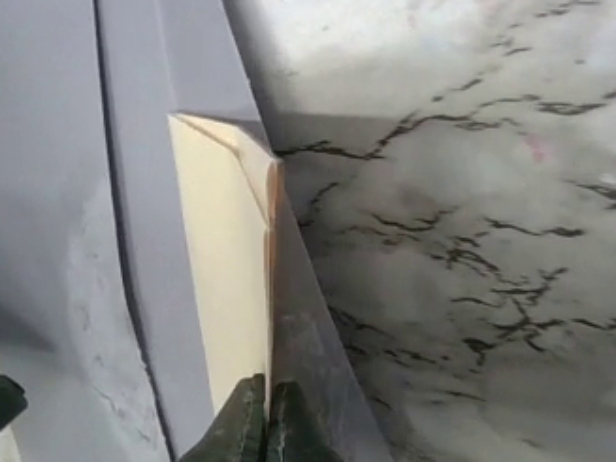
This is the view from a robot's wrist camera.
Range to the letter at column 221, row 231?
around 163 mm
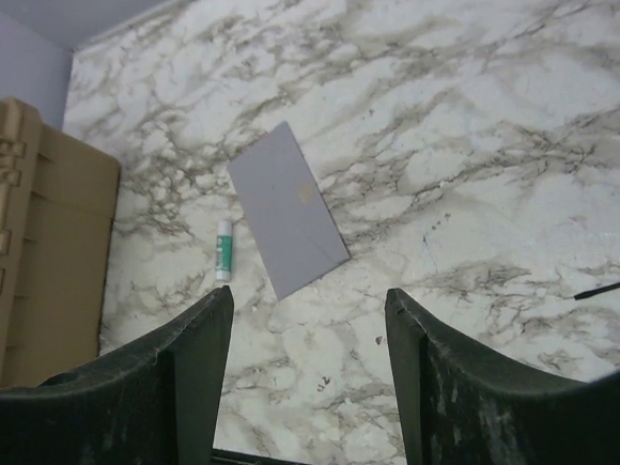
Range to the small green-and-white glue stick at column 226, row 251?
around 578 mm
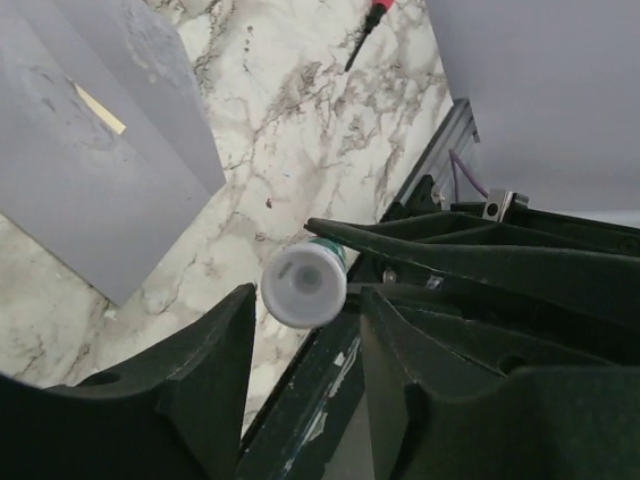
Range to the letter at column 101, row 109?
around 297 mm
